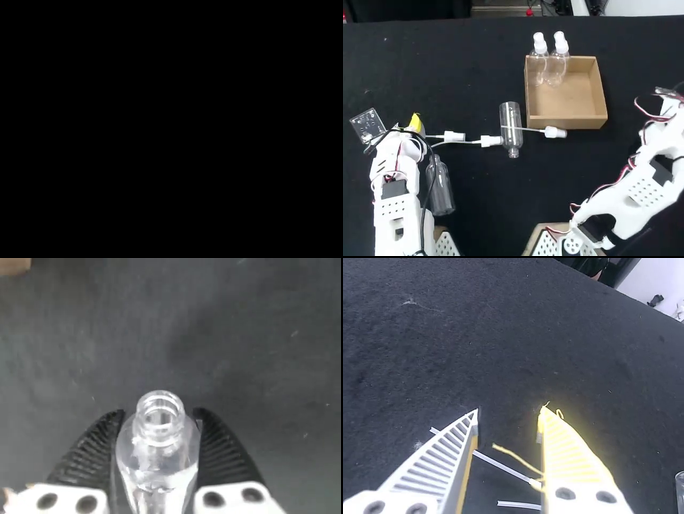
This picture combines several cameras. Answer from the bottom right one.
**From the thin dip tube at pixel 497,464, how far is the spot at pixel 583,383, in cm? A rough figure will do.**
14 cm

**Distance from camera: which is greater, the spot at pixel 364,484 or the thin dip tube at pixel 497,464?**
the thin dip tube at pixel 497,464

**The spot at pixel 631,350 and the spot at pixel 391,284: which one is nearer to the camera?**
the spot at pixel 391,284

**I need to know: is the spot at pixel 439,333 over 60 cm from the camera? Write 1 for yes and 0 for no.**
0

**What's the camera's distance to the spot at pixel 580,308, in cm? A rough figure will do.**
36 cm

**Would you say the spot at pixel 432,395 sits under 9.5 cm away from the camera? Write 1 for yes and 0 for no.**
0

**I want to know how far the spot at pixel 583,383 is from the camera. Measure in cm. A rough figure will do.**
28 cm

